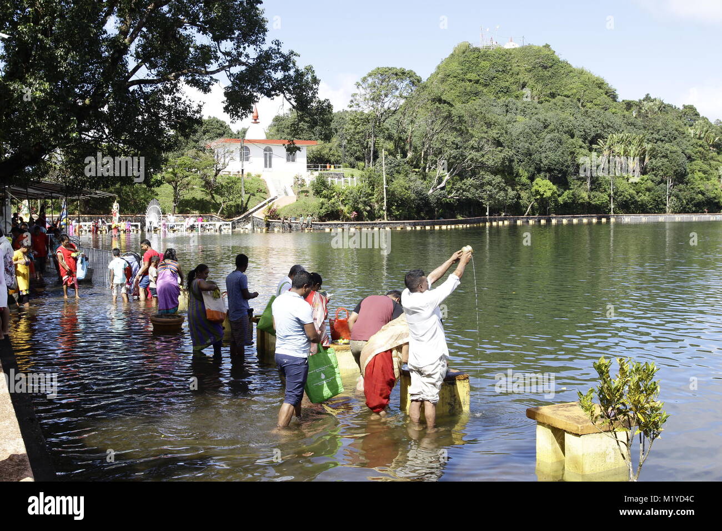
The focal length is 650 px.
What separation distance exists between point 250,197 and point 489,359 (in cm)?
6461

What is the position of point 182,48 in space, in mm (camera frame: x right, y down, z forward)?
(-4183, -5109, 15172)

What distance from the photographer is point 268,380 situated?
1074cm

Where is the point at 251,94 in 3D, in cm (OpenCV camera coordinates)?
(-279, -434, 1641)

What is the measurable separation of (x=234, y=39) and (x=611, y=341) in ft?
37.2

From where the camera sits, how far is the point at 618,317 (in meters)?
16.9

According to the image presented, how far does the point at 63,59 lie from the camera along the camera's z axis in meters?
12.2

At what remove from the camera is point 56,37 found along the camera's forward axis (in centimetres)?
1218

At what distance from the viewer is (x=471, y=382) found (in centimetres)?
1095

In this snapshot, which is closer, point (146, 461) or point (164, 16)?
point (146, 461)

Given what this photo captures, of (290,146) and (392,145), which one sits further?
(392,145)

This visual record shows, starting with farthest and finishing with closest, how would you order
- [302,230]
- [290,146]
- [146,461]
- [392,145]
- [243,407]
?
[392,145], [302,230], [290,146], [243,407], [146,461]

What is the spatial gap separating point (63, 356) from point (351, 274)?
15933mm

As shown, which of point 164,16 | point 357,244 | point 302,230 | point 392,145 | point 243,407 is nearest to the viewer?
point 243,407

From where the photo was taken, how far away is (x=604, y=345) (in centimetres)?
1368

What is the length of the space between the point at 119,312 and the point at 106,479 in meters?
11.0

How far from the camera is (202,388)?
1027 centimetres

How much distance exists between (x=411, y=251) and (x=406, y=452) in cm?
3165

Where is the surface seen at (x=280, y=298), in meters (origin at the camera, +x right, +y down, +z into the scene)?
(-0.97, 0.40, 7.81)

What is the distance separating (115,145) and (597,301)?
1428cm

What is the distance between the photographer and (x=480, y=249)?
1630 inches

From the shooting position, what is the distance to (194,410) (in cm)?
918
